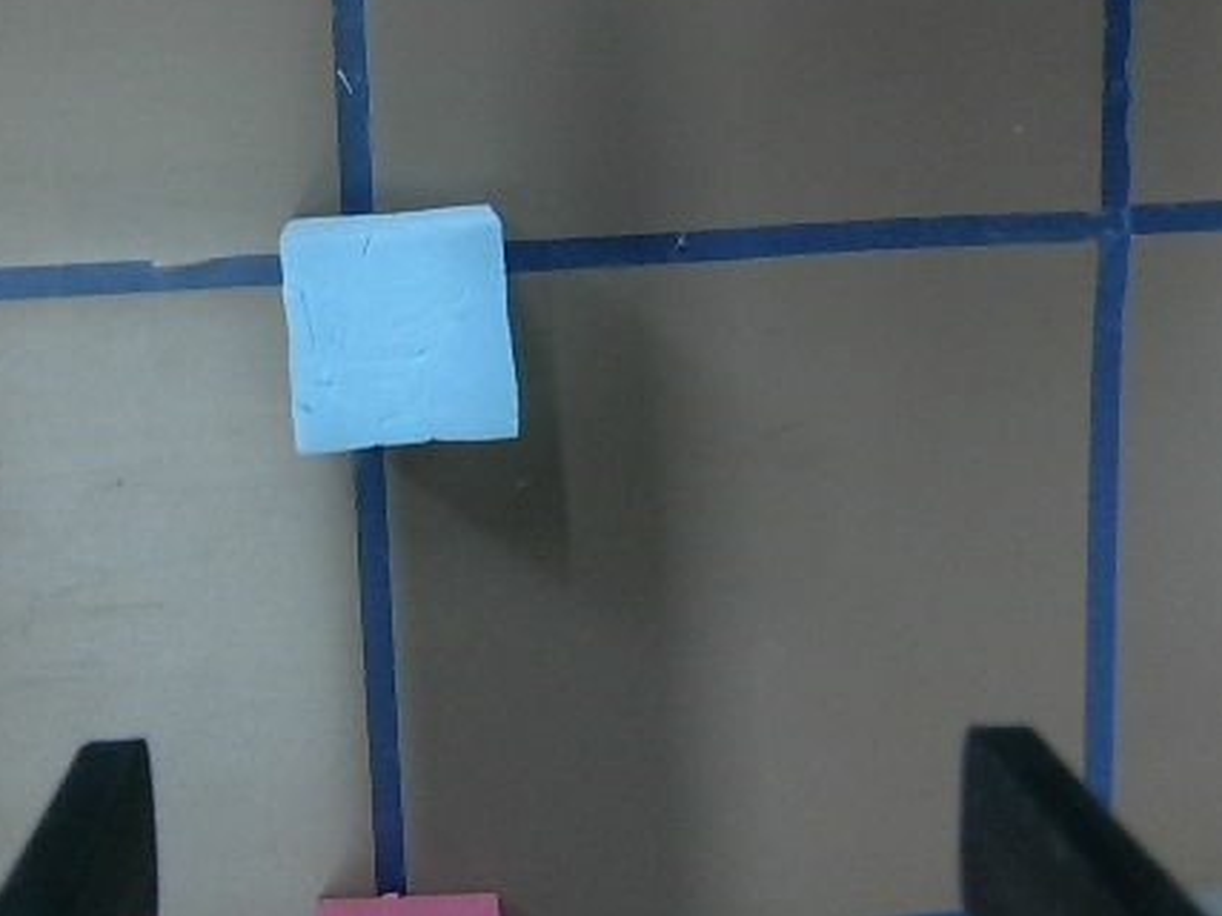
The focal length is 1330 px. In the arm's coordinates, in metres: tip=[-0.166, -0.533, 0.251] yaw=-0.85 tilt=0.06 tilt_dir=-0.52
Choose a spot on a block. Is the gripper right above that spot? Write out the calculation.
Block: at (396, 296)
Spot straight below the gripper: (455, 430)
Gap right in the picture ≈ -0.014 m
Gap up in the picture ≈ 0.037 m
Picture right, in the arm's axes = (cos(yaw), sin(yaw)) = (cos(-0.85), sin(-0.85)) = (0.660, -0.751)
Picture up, in the arm's axes = (-sin(yaw), cos(yaw)) = (0.751, 0.660)
Move = gap right * picture right + gap up * picture up = -0.014 * (0.660, -0.751) + 0.037 * (0.751, 0.660) = (0.019, 0.035) m
Goal = tip + move = (-0.166, -0.533) + (0.019, 0.035) = (-0.147, -0.498) m
Distance to move = sqrt(0.019^2 + 0.035^2) = 0.040 m
Lined up (within 0.02 m)? 0.040 >= 0.02, so no
